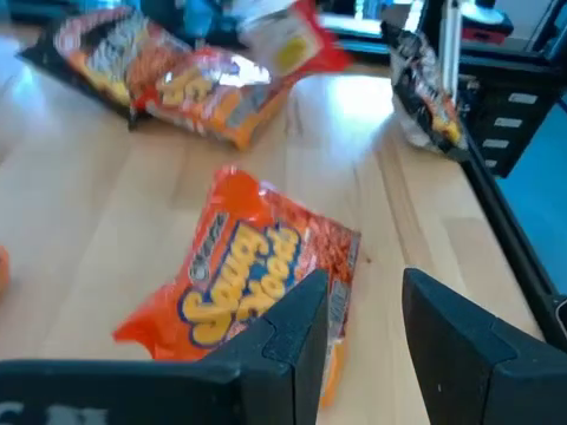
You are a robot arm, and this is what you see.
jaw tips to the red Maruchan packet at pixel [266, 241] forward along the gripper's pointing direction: 0.113 metres
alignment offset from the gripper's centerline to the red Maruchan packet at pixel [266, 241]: 0.048 metres to the left, 0.037 metres down
